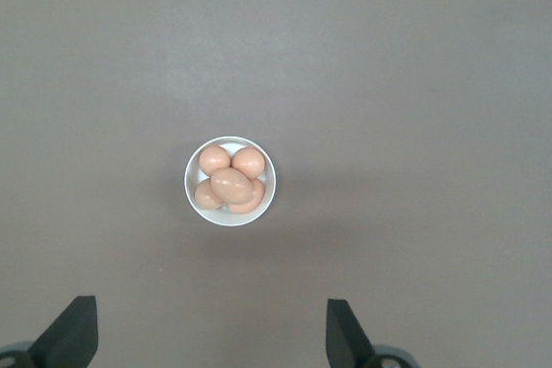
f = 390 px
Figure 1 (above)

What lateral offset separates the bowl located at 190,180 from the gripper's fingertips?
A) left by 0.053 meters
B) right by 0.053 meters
A) left by 0.053 meters
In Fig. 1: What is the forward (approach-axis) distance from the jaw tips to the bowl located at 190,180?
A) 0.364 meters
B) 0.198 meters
A) 0.364 meters
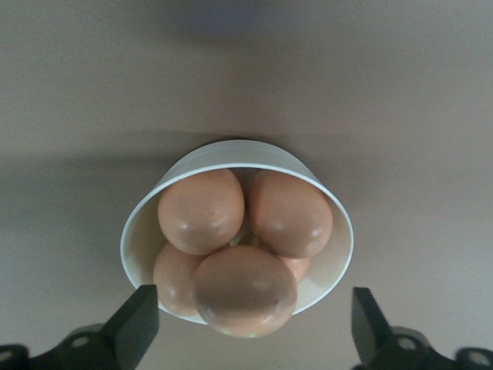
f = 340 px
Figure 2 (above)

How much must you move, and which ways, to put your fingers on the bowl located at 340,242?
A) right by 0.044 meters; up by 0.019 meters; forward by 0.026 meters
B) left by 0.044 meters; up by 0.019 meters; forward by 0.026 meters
A) right by 0.044 meters; up by 0.019 meters; forward by 0.026 meters
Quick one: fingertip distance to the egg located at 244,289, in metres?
0.018 meters.
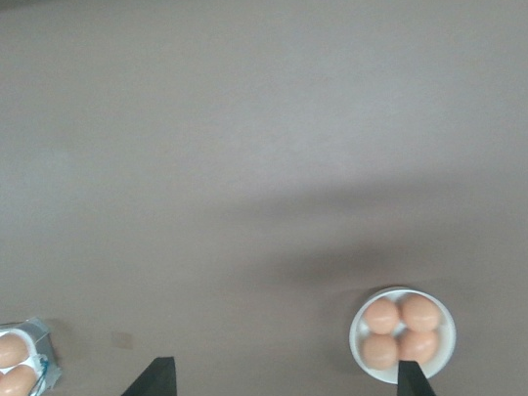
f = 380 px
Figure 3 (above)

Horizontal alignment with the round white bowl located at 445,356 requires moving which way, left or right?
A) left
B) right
B) right
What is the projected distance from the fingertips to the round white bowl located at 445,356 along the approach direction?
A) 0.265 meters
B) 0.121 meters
A) 0.265 meters
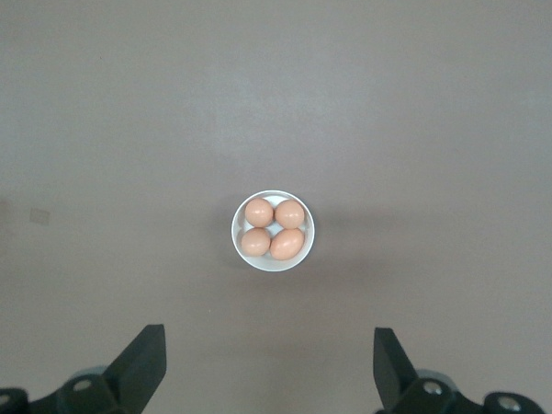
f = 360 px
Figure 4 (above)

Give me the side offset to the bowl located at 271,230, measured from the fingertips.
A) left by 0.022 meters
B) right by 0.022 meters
A) left by 0.022 meters
